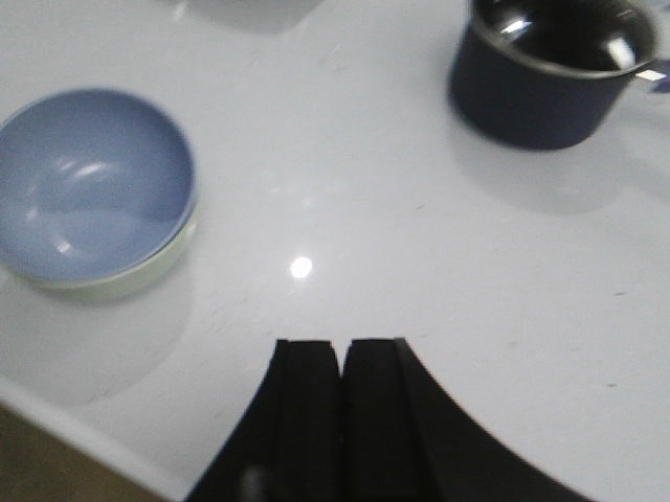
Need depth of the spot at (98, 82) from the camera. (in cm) ~50.4 centimeters
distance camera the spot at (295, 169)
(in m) ~0.455 meters
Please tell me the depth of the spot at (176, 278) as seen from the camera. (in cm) ~37.9 centimeters
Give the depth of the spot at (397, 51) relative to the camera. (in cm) ~57.3 centimeters
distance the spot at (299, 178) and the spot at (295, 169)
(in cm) ~1.1 centimeters
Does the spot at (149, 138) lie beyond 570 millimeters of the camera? no
